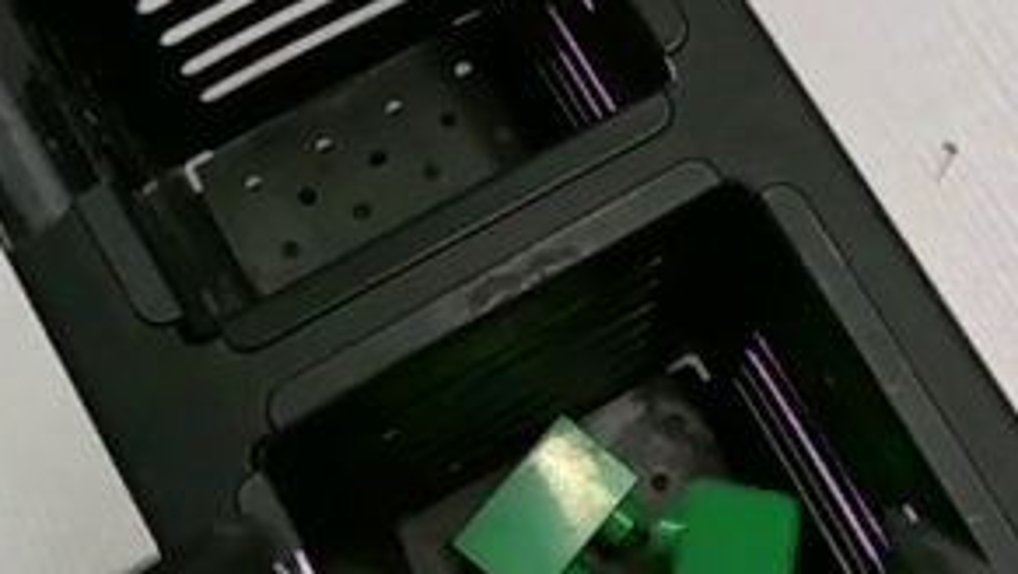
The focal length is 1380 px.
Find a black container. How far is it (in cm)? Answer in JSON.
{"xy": [390, 148], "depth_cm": 29.8}
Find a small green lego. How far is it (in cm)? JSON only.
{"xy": [568, 498], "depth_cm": 24.9}
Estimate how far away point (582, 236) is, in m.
0.185
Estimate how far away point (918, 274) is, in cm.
18.6
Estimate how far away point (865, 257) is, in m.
0.186
